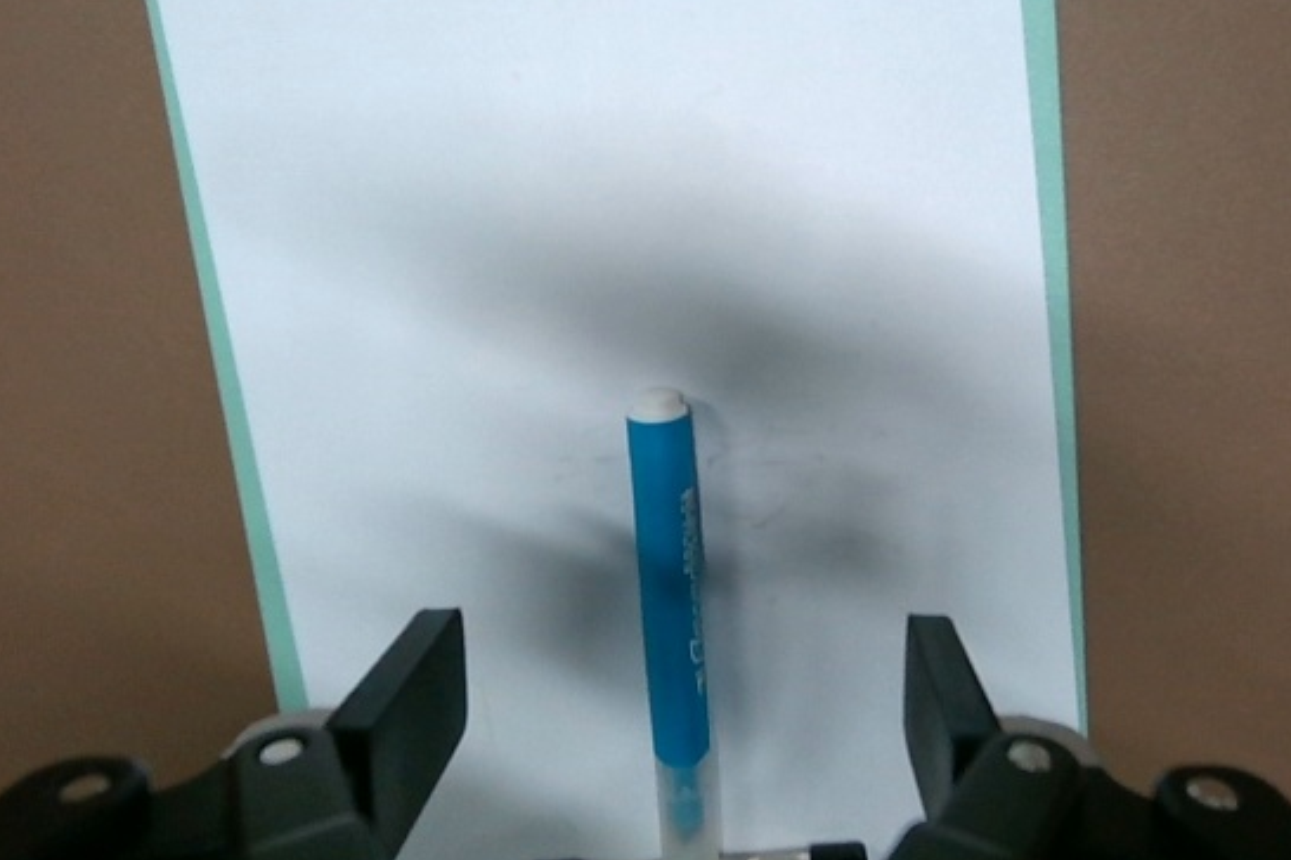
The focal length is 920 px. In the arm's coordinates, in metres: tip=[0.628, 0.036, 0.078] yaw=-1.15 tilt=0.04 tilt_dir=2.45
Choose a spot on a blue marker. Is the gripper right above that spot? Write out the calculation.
Blue marker: at (660, 431)
Going straight down, the gripper lands at: (719, 507)
Error right in the picture ~ -0.013 m
Error up in the picture ~ 0.023 m
Picture right, in the arm's axes = (cos(yaw), sin(yaw)) = (cos(-1.15), sin(-1.15)) = (0.408, -0.913)
Picture up, in the arm's axes = (-sin(yaw), cos(yaw)) = (0.913, 0.408)
Move = error right * picture right + error up * picture up = -0.013 * (0.408, -0.913) + 0.023 * (0.913, 0.408) = (0.016, 0.021) m
New position = tip + move = (0.628, 0.036) + (0.016, 0.021) = (0.644, 0.057) m
Length of the move = sqrt(0.016**2 + 0.021**2) = 0.026 m
Lined up (within 0.02 m)? 0.026 >= 0.02, so no
